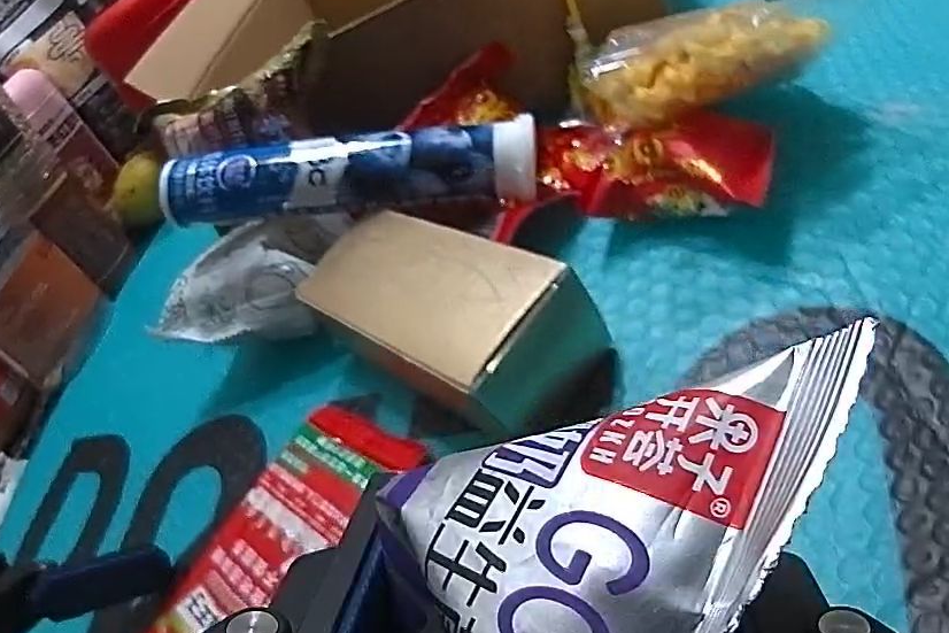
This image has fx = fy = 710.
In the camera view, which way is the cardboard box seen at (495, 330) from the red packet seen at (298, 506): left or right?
Right
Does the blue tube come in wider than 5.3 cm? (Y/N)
N
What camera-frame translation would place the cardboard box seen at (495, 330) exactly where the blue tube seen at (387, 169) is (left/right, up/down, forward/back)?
Left: 4.3 cm, up: 5.4 cm, forward: 6.0 cm
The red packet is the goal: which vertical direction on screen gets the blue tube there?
Down
